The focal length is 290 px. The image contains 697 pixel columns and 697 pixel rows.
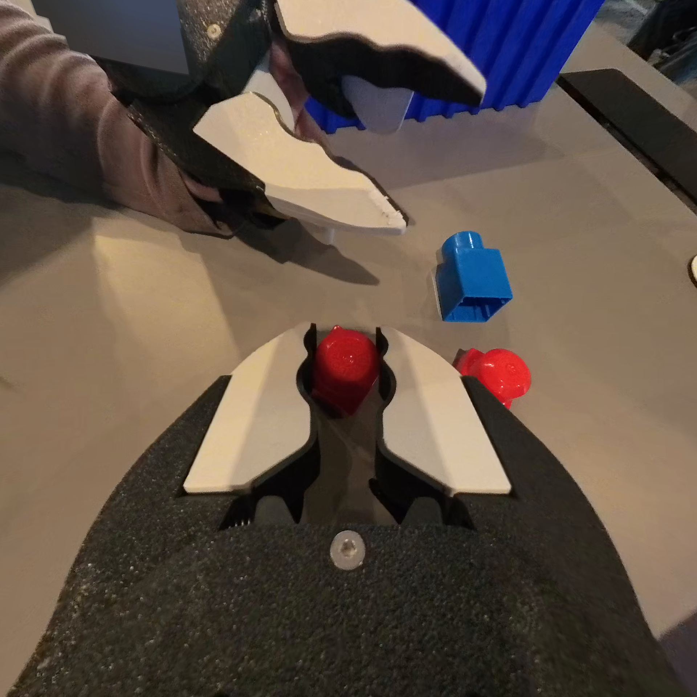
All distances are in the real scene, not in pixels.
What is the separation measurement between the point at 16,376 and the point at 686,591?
14.52 inches

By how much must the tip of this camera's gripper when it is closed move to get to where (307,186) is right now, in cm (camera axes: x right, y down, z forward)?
(-1.5, -5.1, -3.3)

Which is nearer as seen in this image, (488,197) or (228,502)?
(228,502)

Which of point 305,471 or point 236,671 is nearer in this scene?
point 236,671

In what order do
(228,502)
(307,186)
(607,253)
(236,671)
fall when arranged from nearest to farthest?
(236,671) → (228,502) → (307,186) → (607,253)

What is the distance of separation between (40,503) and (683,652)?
312 mm

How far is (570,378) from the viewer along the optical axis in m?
0.193

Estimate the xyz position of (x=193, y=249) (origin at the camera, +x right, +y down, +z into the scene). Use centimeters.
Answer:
(-10.7, -6.9, 20.3)

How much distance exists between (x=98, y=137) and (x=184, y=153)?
11.9cm

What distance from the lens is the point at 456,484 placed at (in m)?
0.062

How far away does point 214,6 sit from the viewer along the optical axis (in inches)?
4.55

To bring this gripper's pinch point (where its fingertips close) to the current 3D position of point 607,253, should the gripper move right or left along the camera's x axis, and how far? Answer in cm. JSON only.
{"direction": "right", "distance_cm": 21.7}

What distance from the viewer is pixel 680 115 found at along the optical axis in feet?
1.145

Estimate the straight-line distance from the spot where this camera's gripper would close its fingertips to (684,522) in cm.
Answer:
21.8

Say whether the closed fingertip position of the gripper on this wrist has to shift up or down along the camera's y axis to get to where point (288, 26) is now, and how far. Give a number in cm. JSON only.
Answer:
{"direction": "up", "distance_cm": 11.6}

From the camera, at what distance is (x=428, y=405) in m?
0.082

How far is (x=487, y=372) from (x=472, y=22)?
28.8 cm

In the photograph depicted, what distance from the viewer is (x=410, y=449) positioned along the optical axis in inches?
2.74

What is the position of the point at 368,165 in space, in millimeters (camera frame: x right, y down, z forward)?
(17, -161, 257)

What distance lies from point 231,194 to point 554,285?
0.230 meters

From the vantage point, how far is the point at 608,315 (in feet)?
0.712

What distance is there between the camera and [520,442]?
0.072 m

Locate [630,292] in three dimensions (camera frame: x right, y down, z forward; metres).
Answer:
(0.220, -0.044, 0.229)

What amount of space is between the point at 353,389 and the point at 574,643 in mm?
85

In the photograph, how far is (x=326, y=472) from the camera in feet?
0.509

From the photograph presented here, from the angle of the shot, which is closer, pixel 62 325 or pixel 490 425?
pixel 490 425

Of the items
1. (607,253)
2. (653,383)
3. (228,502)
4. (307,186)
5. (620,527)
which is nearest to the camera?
(228,502)
